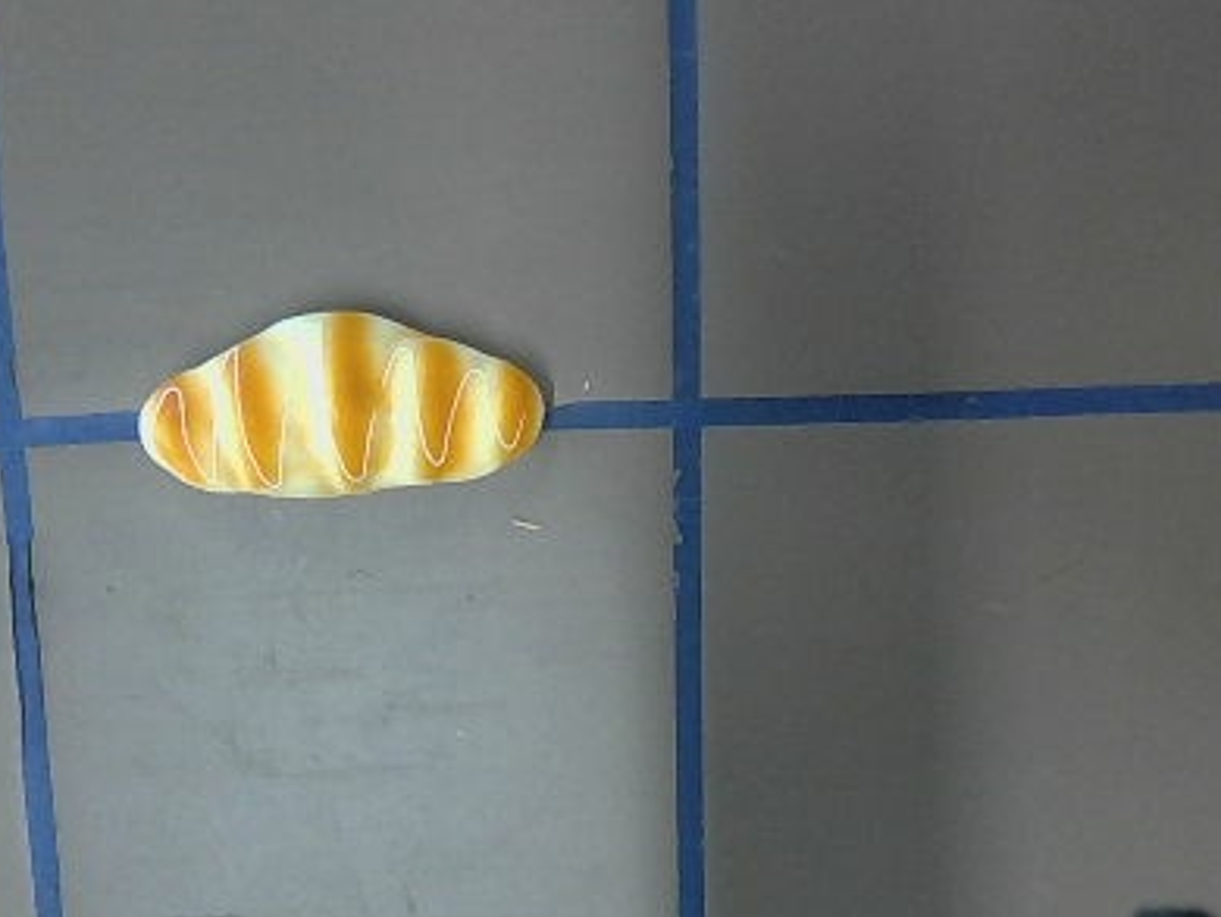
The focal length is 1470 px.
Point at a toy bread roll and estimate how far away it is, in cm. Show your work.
Position in the image: (342, 408)
Edges: (145, 403), (543, 403)
Span in pixels = 543 − 145 = 398 px
Actual span ≈ 13.4 cm
Depth = focal length × actual span ÷ span in pixels = 1470 × 13.4 ÷ 398 = 49.5 cm
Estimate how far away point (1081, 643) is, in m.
0.53
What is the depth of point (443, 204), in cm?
50.1
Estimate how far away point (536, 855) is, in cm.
54.1
